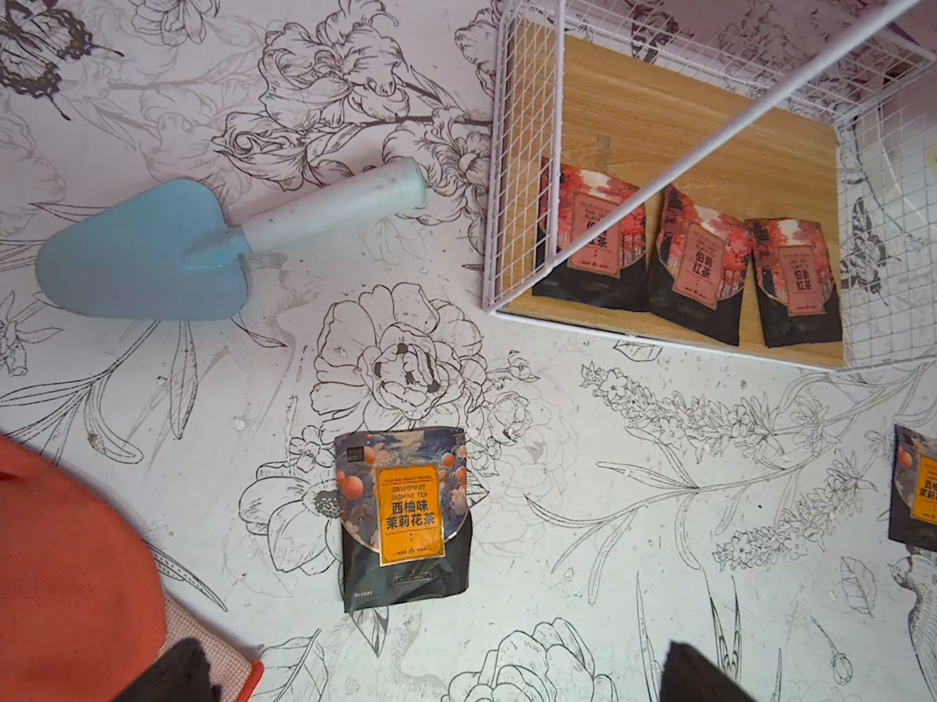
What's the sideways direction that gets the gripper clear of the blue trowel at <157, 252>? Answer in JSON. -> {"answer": "right"}
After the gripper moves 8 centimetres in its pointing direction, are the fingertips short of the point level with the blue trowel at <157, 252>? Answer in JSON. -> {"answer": true}
